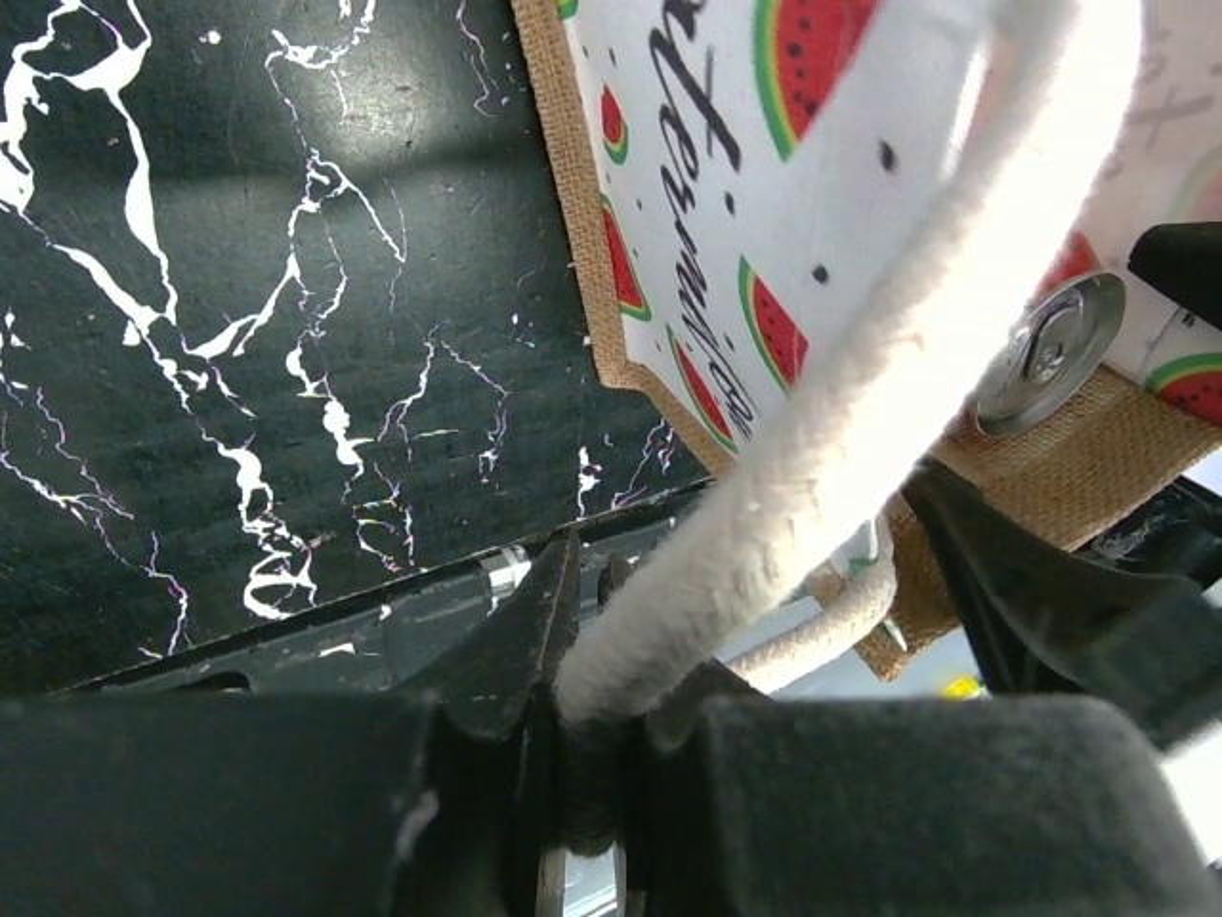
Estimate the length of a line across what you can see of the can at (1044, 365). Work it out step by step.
True span ≈ 5.1 cm
Opposite edges: (1002, 434), (1103, 270)
Span in pixels = √((1103 − 1002)² + (434 − 270)²) = 193 px
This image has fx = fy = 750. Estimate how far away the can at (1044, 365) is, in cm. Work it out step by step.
Depth = focal length × true span ÷ span in pixels = 750 × 5.1 ÷ 193 = 19.8 cm
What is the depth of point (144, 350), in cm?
21.3
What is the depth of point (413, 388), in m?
0.26
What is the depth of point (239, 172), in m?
0.20
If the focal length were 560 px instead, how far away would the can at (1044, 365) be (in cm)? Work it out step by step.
Depth = focal length × true span ÷ span in pixels = 560 × 5.1 ÷ 193 = 14.8 cm
